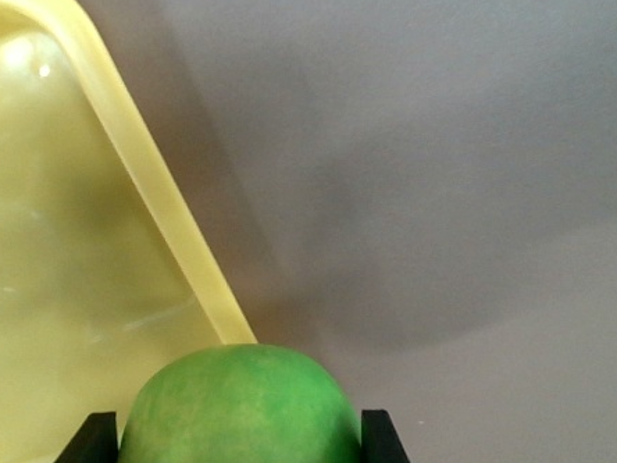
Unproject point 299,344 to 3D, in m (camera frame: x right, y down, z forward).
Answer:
(-0.005, 0.056, 0.270)

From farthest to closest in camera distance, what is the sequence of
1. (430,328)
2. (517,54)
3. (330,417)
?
(430,328), (517,54), (330,417)

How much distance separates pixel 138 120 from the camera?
186 millimetres

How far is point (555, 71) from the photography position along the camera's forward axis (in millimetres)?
214

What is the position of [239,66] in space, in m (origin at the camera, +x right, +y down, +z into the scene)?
(-0.027, -0.065, 0.210)

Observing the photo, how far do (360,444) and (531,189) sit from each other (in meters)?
0.142

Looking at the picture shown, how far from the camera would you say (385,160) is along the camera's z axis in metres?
0.229

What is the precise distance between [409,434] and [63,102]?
24.2cm

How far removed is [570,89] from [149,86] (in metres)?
0.167

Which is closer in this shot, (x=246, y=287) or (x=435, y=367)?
(x=246, y=287)

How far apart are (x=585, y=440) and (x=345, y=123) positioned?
0.740ft

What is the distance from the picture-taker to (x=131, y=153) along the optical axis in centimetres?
19.1

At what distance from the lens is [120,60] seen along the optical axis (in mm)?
207

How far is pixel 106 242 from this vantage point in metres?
0.237

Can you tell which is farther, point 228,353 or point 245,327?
point 245,327

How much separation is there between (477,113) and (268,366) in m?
0.137

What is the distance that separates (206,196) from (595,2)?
168mm

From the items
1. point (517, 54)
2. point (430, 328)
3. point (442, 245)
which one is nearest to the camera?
point (517, 54)

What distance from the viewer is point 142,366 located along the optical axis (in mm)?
268

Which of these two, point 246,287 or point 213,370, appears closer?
point 213,370

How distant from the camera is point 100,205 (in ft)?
0.751

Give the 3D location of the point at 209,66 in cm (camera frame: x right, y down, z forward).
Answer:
(-3.9, -6.5, 20.9)

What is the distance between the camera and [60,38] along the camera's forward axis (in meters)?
0.172
